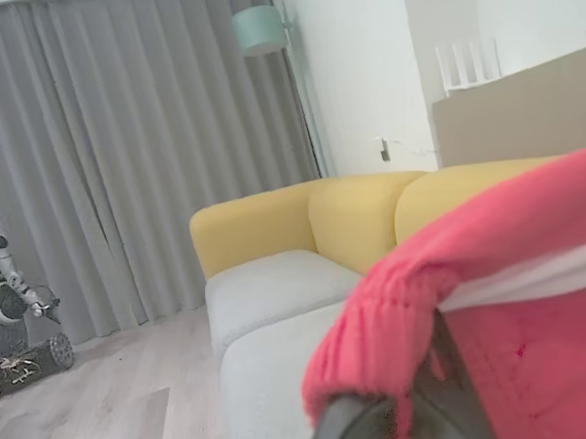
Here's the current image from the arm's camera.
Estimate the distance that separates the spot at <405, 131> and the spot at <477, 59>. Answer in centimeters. 39.8
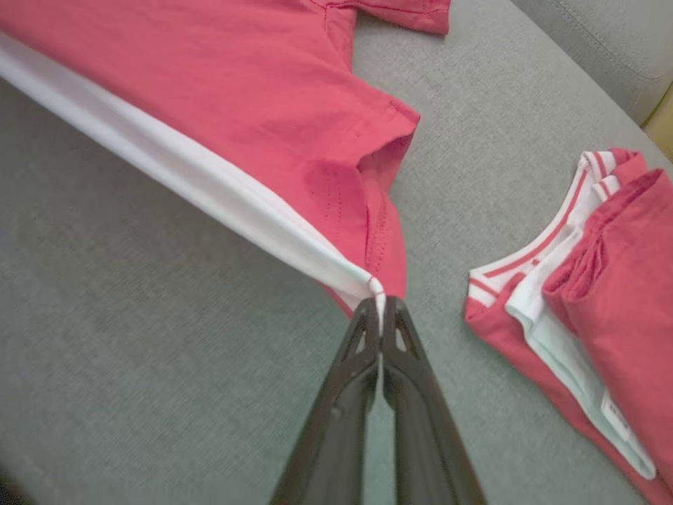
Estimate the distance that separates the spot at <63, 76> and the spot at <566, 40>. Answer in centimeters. 52.4
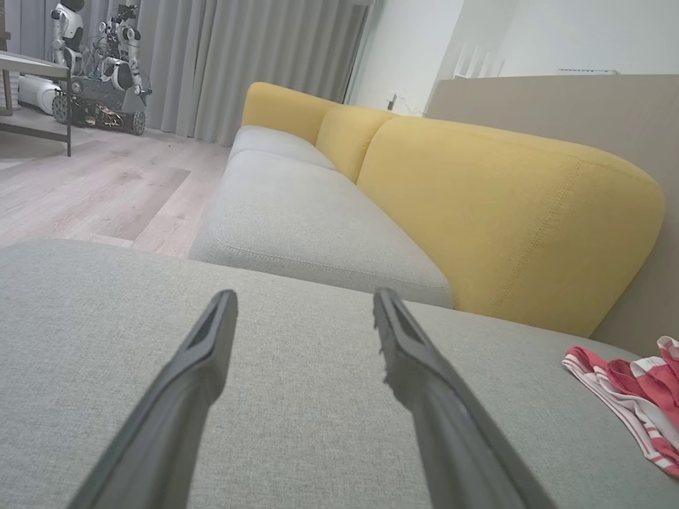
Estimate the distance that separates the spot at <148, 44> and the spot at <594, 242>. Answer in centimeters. 375.9
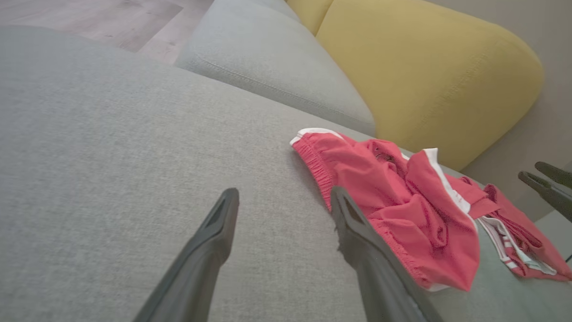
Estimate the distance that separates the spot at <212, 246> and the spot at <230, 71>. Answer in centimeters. 51.0
